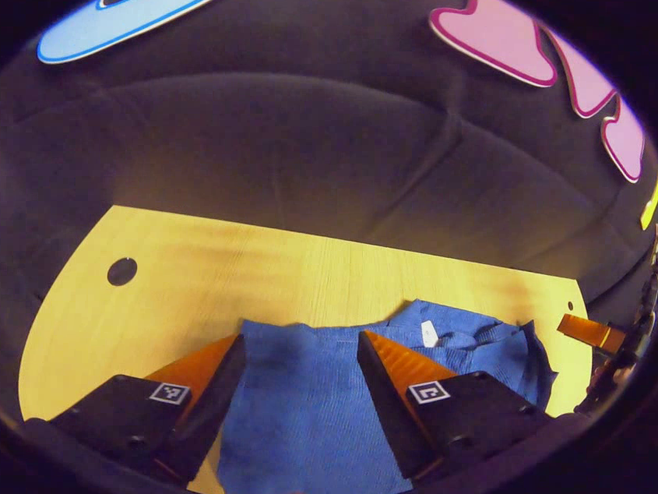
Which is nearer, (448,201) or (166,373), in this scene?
(166,373)

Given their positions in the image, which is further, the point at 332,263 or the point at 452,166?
the point at 332,263

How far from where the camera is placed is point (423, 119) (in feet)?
0.654

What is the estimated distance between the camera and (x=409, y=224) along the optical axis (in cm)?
33.0

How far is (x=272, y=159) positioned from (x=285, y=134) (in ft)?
0.130

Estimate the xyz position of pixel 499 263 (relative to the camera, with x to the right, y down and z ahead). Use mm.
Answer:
(331, 34, 398)

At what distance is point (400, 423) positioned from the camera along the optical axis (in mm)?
66

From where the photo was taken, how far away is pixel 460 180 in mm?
246

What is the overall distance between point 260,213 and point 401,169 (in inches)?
7.80

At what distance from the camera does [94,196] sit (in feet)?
0.937

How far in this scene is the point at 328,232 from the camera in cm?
36.9

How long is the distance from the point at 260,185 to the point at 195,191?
99mm

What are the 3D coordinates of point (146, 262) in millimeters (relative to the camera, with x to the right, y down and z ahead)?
(-257, 24, 284)

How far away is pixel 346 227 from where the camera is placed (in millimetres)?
355

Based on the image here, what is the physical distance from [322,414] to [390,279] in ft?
0.729

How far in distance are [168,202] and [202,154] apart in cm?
14.0

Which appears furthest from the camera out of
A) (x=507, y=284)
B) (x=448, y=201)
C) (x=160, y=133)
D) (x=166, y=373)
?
(x=507, y=284)

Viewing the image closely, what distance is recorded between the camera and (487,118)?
6.75 inches

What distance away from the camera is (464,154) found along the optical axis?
0.215 m

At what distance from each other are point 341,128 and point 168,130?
0.612 ft

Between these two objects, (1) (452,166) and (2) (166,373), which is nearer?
(2) (166,373)

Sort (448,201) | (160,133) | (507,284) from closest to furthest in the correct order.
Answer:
(160,133) → (448,201) → (507,284)

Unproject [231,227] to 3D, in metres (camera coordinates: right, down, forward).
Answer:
(-0.147, -0.033, 0.355)
